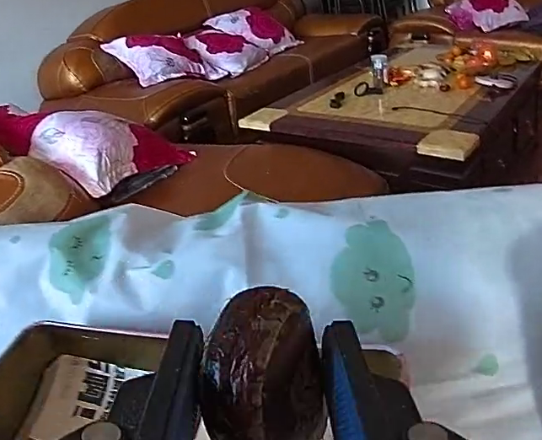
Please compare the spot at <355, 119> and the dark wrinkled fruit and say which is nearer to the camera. dark wrinkled fruit
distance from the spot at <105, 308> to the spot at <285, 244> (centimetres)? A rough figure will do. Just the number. 11
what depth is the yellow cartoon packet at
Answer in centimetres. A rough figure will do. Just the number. Not found
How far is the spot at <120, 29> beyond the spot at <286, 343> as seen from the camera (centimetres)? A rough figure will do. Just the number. 248
